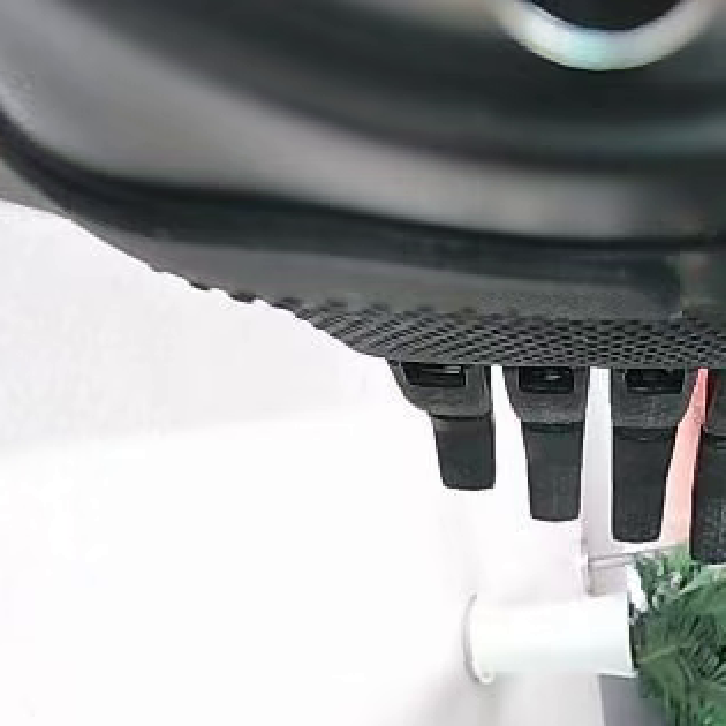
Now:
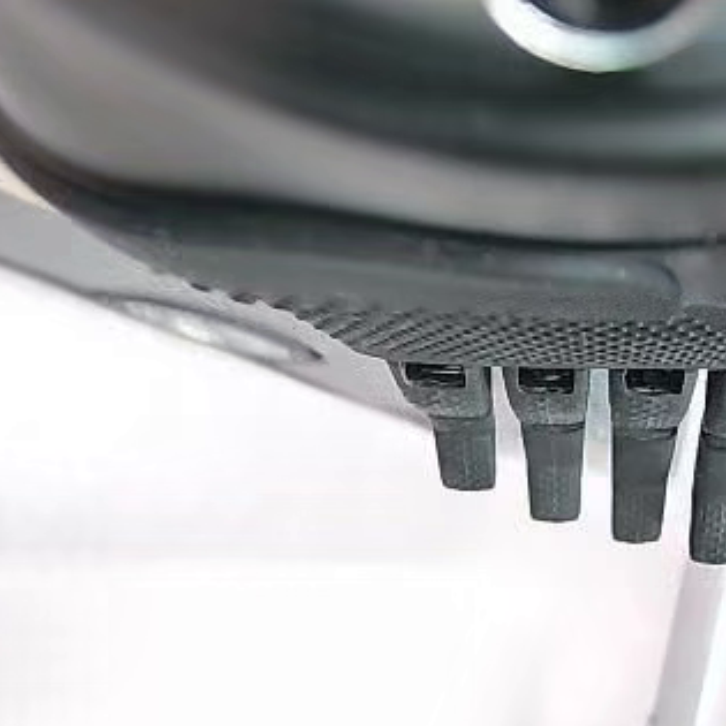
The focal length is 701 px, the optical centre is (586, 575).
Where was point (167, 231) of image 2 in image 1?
on the gripper
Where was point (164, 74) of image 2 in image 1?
on the gripper
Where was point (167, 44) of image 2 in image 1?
on the gripper
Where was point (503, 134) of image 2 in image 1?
on the gripper
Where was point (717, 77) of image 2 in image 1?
on the gripper
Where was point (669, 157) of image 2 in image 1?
on the gripper
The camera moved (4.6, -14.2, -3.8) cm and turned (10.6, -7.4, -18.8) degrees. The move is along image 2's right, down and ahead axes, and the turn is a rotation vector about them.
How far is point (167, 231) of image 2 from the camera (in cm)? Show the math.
Match in image 1: it moves with the camera, so can't triangulate
Estimated depth: about 5.5 cm
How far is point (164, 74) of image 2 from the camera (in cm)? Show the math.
Match in image 1: it moves with the camera, so can't triangulate
Estimated depth: about 4.4 cm
